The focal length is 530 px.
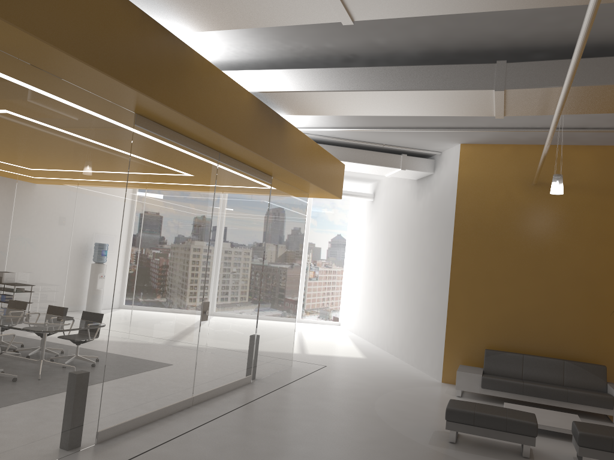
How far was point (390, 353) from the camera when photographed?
12.7 meters

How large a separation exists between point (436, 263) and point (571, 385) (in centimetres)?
320

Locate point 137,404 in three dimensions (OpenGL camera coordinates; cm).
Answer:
(-183, -188, -572)

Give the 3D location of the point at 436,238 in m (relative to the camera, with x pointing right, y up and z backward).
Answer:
(2.62, -0.18, -10.75)

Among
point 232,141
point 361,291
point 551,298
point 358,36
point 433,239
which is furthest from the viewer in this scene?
point 361,291

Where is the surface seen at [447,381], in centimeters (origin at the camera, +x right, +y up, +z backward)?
(258, -280, -981)

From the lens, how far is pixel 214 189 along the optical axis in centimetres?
694

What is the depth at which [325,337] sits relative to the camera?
47.6 ft

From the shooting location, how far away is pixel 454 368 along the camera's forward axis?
32.1ft

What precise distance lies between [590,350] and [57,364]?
8339 mm

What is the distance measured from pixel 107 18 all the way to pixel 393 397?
6.61 m

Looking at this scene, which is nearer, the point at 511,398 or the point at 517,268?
the point at 511,398

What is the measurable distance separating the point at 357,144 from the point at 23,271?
25.7 ft

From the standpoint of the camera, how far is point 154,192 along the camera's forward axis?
575 cm

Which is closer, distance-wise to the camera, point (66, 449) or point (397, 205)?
point (66, 449)

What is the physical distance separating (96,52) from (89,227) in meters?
1.59

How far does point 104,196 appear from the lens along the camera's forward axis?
5020mm

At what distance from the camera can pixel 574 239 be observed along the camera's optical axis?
9308 millimetres

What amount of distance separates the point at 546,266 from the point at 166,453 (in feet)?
23.7

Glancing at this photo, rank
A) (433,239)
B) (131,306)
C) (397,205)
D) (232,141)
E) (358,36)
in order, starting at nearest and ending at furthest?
(131,306)
(358,36)
(232,141)
(433,239)
(397,205)

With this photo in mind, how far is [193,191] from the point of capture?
6.48 meters

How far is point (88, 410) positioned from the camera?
502 centimetres

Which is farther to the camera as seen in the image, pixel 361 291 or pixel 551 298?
pixel 361 291
